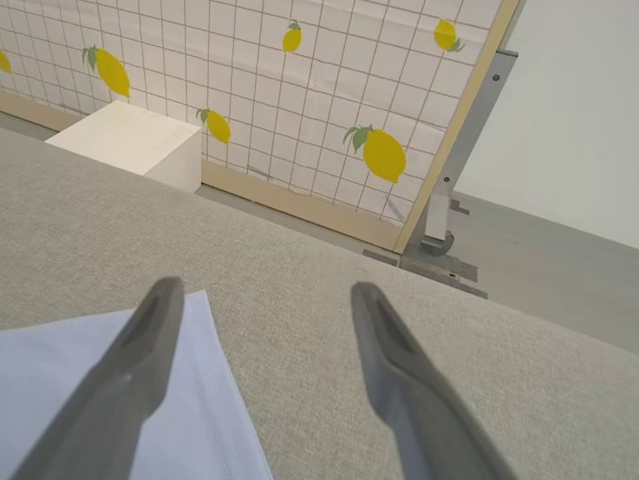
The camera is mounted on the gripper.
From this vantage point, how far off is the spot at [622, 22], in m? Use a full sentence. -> In camera coordinates, the spot at [622, 22] has a depth of 0.720m.
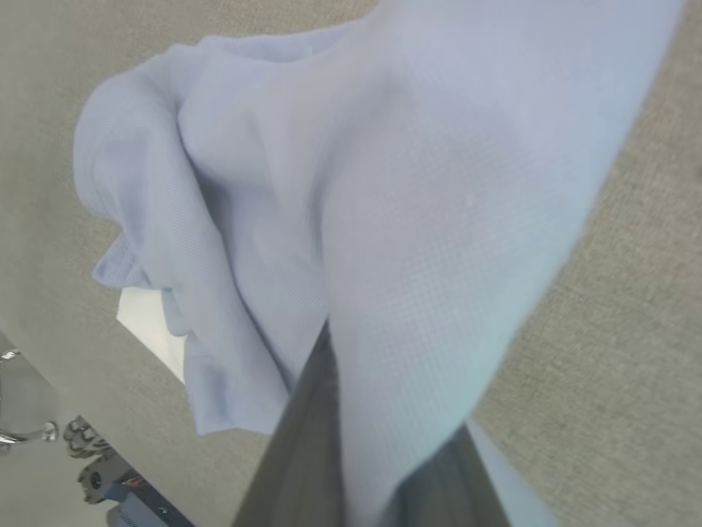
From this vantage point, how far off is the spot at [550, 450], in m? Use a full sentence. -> In camera coordinates, the spot at [550, 450] has a depth of 0.130m.
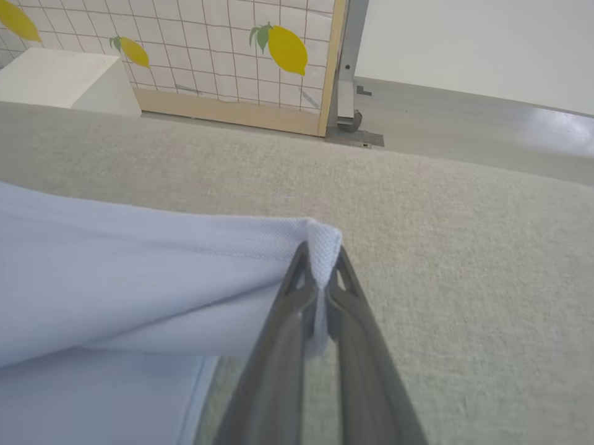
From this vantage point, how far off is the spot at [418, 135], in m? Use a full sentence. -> In camera coordinates, the spot at [418, 135] has a depth of 0.827m.
